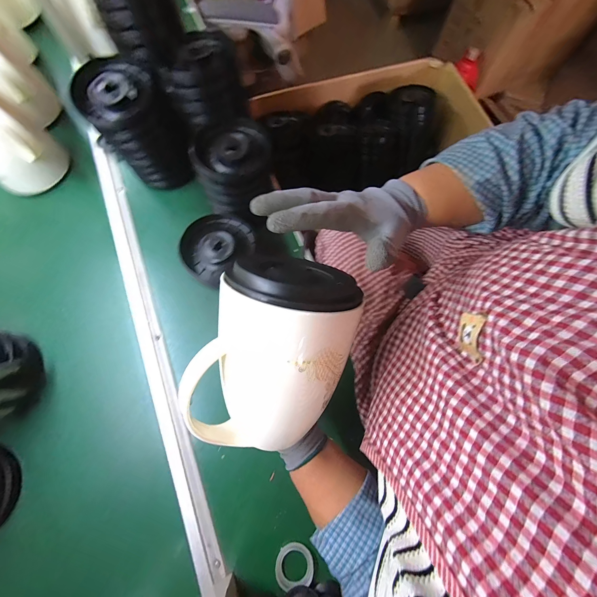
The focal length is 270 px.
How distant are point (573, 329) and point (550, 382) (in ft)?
0.13

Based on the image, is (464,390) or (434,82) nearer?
(464,390)

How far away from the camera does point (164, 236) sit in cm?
59.5

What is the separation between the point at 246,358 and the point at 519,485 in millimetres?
233

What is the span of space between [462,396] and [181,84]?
610 mm

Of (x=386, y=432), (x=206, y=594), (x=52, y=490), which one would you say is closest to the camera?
(x=386, y=432)

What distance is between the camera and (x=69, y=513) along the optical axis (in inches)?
16.95

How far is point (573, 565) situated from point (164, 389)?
1.677ft

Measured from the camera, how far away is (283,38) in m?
1.02

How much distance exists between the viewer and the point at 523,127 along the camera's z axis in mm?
267

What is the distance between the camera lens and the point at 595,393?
0.15 meters

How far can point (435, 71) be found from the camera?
2.877 feet

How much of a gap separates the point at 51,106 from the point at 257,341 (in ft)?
2.65

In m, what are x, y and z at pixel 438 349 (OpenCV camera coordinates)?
(0.133, 0.048, 0.253)

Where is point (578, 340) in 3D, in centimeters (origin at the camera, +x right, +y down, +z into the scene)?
(17.1, 2.6, 16.3)

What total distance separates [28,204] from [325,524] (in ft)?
2.79

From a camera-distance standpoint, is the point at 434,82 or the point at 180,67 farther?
the point at 434,82

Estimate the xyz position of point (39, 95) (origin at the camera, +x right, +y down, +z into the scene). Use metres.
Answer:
(-0.586, -0.460, 0.604)

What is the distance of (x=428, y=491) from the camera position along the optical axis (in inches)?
8.00

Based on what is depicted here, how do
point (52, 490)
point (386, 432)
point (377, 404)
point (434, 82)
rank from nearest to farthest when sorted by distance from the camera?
1. point (386, 432)
2. point (377, 404)
3. point (52, 490)
4. point (434, 82)

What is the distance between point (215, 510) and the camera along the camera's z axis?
0.43 metres

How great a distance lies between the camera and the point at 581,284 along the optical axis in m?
0.18
